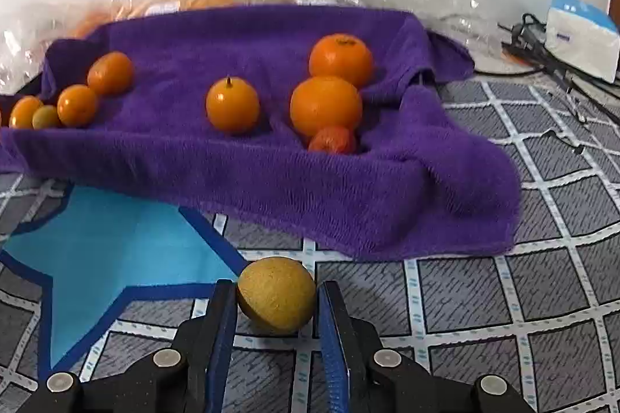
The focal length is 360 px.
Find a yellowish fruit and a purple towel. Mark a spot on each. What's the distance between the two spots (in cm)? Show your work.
Yellowish fruit: pixel (274, 288), depth ≈ 10.9 cm
Purple towel: pixel (425, 186), depth ≈ 12.8 cm
Difference in the image plane ≈ 6.6 cm
Depth difference = 12.8 − 10.9 = 1.9 cm
Total distance = √(difference in the image plane² + depth difference²) = √(6.6² + 1.9²) = 6.9 cm
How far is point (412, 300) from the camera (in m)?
0.13
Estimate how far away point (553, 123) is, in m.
0.18
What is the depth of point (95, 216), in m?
0.18
